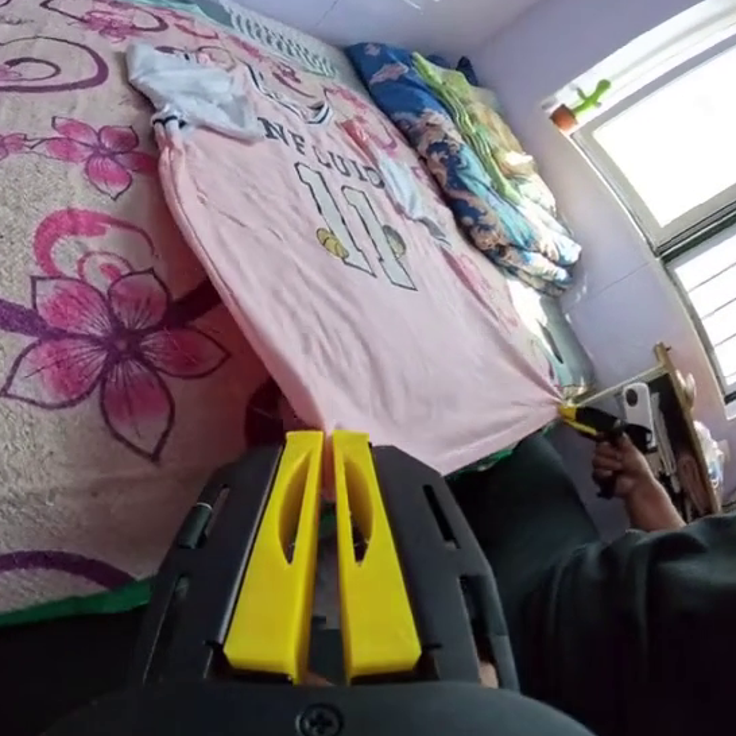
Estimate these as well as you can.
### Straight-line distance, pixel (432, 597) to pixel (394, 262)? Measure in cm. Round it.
52 cm

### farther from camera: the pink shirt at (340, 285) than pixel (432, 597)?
yep

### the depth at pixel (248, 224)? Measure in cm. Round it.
35 cm

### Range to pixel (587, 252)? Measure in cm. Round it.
134 cm

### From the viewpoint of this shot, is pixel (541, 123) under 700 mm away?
nope

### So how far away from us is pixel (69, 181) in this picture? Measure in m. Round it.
0.22 m

